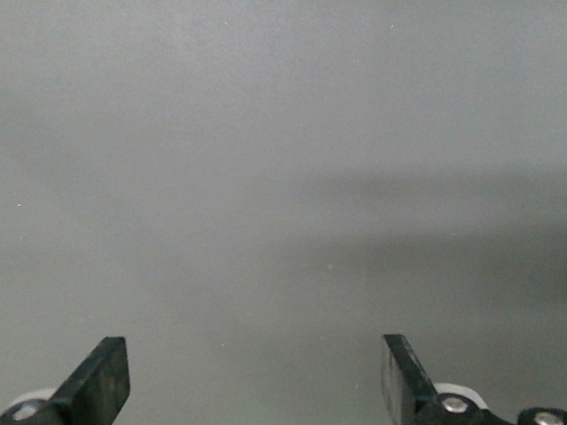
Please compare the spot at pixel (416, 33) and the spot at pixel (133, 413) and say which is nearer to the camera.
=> Between the spot at pixel (416, 33) and the spot at pixel (133, 413), the one more in the foreground is the spot at pixel (416, 33).
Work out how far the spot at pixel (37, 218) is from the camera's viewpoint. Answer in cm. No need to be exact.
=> In camera coordinates, the spot at pixel (37, 218) has a depth of 54 centimetres.
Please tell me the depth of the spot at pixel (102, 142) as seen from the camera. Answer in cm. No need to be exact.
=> The camera is separated from the spot at pixel (102, 142) by 51 centimetres.
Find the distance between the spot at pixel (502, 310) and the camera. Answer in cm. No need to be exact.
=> The spot at pixel (502, 310) has a depth from the camera of 56 centimetres.
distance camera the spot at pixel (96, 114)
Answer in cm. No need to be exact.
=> Seen from the camera, the spot at pixel (96, 114) lies at a depth of 50 centimetres.
